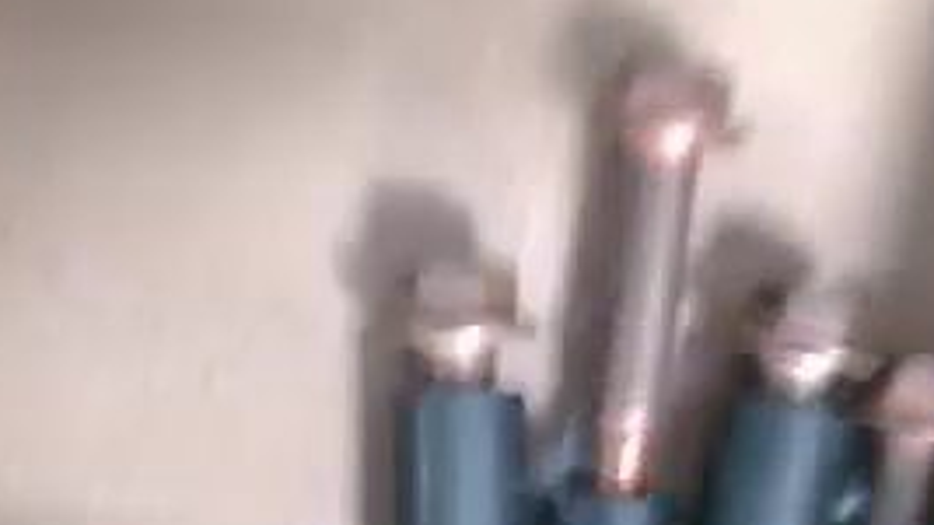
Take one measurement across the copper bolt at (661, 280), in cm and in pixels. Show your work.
Physical size ≈ 5.5 cm
Edges: (647, 484), (677, 65)
Size in pixels = √((677 - 647)² + (484 - 65)²) = 420 px
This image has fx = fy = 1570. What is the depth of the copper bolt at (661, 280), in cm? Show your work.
Depth = focal length · physical size / size in pixels = 1570 · 5.5 / 420 = 20.6 cm
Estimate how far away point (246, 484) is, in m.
0.210
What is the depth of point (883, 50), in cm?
21.8
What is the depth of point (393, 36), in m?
0.213
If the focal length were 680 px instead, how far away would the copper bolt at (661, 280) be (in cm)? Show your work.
Depth = focal length · physical size / size in pixels = 680 · 5.5 / 420 = 8.9 cm
